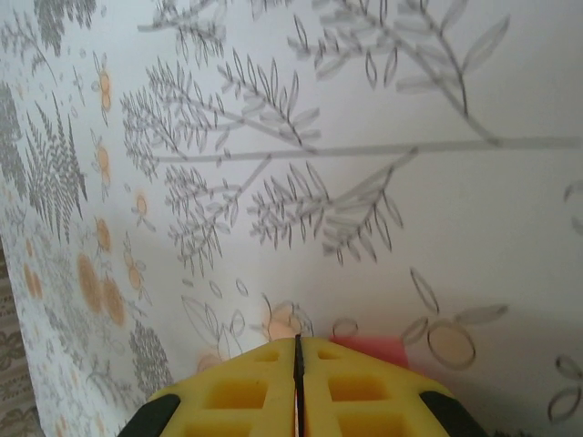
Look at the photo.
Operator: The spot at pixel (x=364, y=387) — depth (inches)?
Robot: 2.8 in
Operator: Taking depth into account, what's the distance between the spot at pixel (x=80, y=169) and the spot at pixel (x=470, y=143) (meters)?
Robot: 0.208 m
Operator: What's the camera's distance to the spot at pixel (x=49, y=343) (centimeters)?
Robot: 36.8 cm
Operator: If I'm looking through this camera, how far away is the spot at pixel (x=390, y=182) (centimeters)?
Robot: 7.2 cm
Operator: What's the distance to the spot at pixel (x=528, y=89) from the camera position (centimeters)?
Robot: 5.4 cm
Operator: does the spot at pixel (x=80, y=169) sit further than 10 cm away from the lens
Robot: yes
